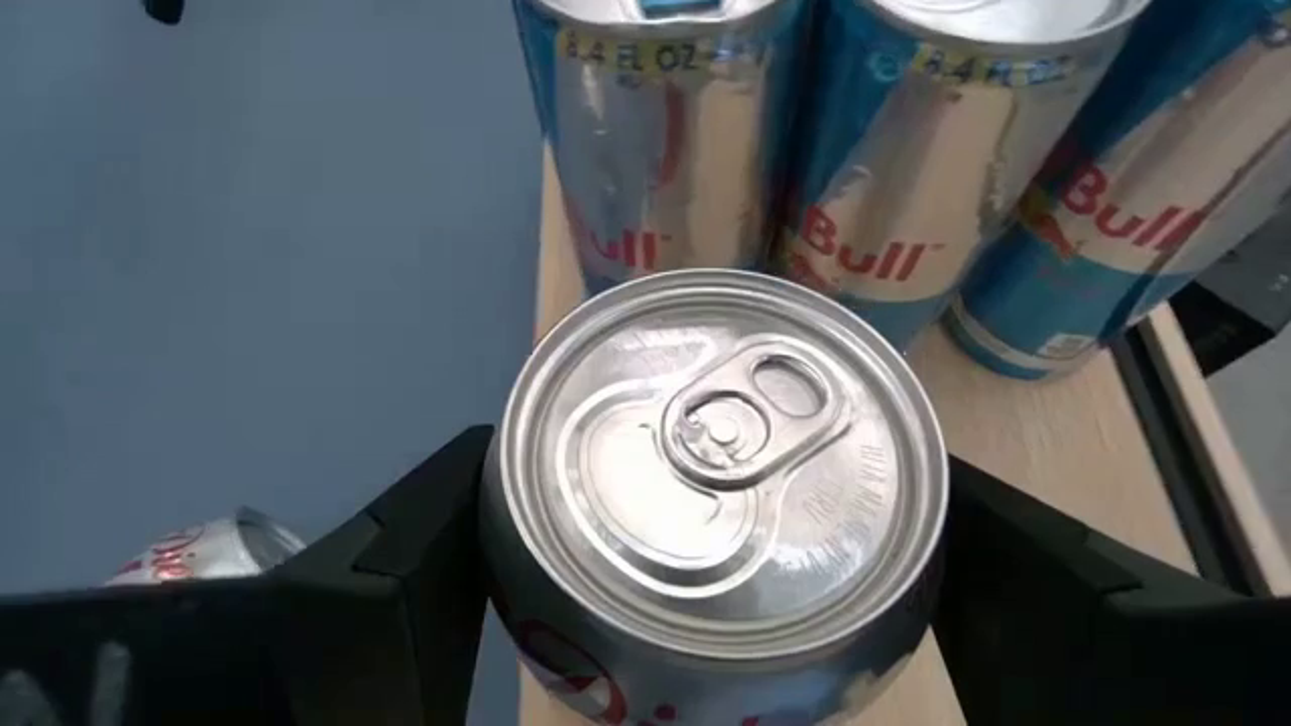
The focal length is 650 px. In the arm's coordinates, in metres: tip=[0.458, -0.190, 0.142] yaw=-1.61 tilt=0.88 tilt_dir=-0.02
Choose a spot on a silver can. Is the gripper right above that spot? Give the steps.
Silver can: at (723, 434)
Spot straight below the gripper: (711, 476)
Offset right in the picture ~ 0.000 m
Offset up in the picture ~ -0.004 m
Picture right, in the arm's axes = (cos(yaw), sin(yaw)) = (cos(-1.61), sin(-1.61)) = (-0.039, -0.999)
Picture up, in the arm's axes = (-sin(yaw), cos(yaw)) = (0.999, -0.039)
Move = offset right * picture right + offset up * picture up = 0.000 * (-0.039, -0.999) + (-0.004) * (0.999, -0.039) = (-0.004, 0.000) m
Goal = tip + move = (0.458, -0.190) + (-0.004, 0.000) = (0.454, -0.190) m
Distance to move = sqrt((-0.004)**2 + 0.000**2) = 0.004 m
Lined up (within 0.02 m)? 0.004 < 0.02, so yes
